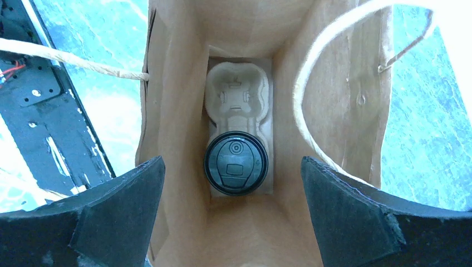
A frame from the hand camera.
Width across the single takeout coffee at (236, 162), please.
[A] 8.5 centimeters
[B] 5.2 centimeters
A
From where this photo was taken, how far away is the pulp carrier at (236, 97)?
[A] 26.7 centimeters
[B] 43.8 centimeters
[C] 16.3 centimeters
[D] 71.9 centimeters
B
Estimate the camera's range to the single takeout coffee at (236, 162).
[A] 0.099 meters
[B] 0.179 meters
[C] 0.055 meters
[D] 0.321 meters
D
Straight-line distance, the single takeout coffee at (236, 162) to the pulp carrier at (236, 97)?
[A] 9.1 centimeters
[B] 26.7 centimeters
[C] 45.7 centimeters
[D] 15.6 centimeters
D
